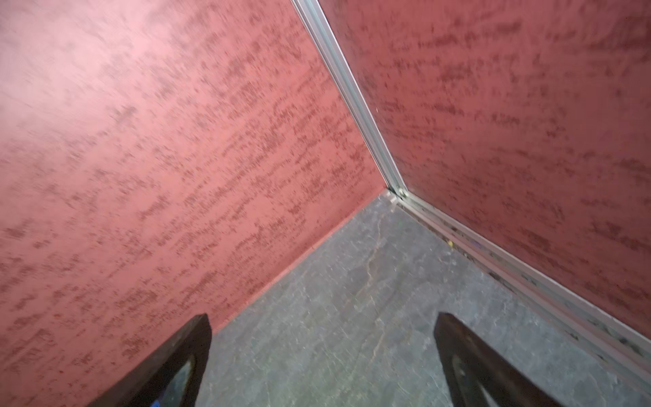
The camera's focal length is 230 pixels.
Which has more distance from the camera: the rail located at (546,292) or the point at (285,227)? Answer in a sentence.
Between the point at (285,227) and the rail located at (546,292), the object deeper in the scene is the point at (285,227).

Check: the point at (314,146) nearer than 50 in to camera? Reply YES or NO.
YES.

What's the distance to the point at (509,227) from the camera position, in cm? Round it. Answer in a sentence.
Looking through the camera, the point at (509,227) is about 35 cm away.

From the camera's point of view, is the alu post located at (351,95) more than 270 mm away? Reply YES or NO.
YES.

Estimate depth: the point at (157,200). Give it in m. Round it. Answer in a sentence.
The distance between the lens and the point at (157,200) is 0.46 m.

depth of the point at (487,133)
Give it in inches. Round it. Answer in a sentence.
The estimated depth of the point at (487,133) from the camera is 11 in.

